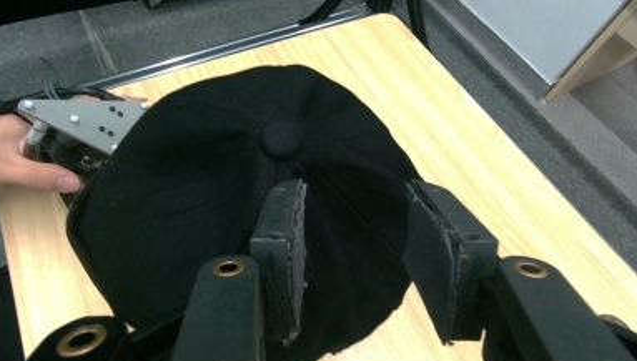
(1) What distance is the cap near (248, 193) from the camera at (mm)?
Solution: 130 millimetres
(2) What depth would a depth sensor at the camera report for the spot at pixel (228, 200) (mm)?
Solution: 154 millimetres
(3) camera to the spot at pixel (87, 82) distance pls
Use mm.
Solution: 1248 millimetres
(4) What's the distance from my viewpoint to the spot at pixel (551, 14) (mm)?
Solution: 1273 millimetres
